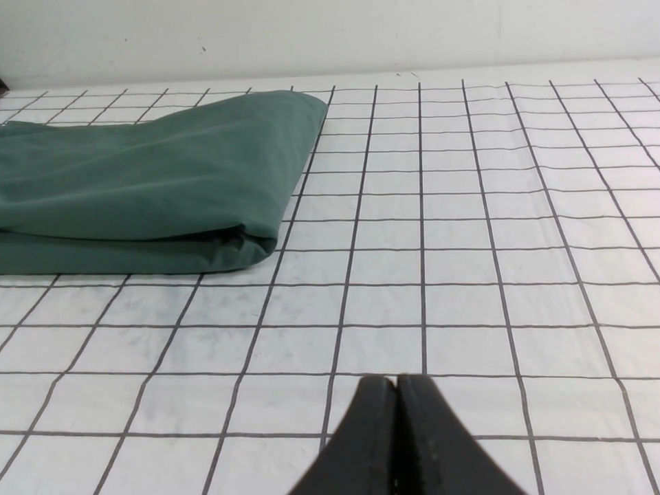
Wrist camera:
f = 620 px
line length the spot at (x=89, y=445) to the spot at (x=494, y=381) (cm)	19.8
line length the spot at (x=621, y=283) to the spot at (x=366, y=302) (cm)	15.7
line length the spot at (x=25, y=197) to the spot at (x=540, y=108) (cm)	46.4
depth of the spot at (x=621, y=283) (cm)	37.0
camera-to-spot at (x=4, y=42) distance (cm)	75.2
